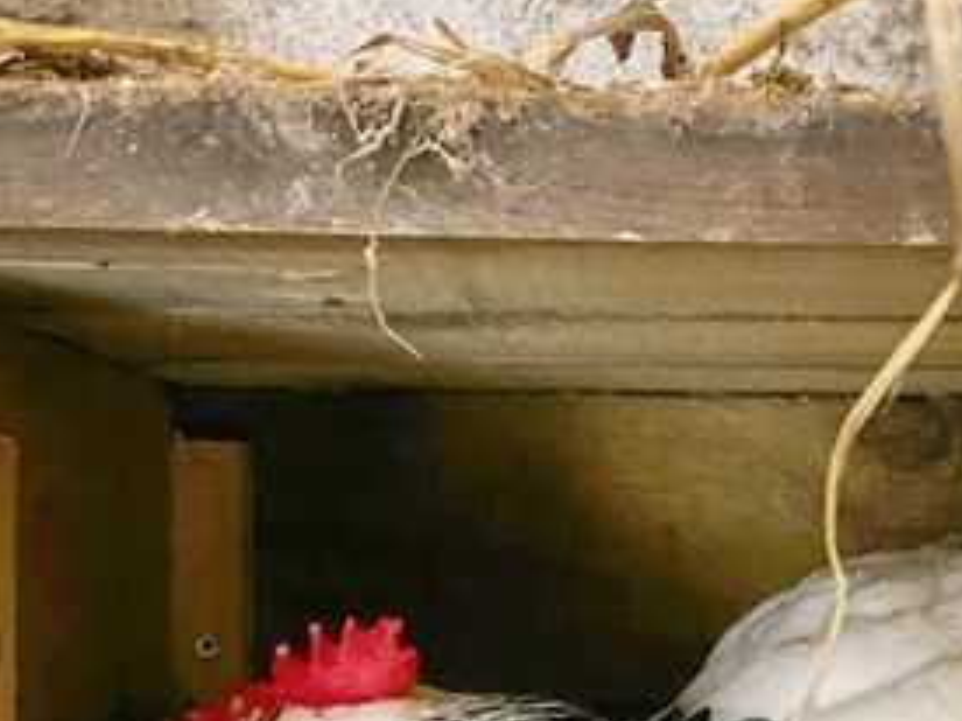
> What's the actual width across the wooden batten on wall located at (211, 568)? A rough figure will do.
about 25 mm
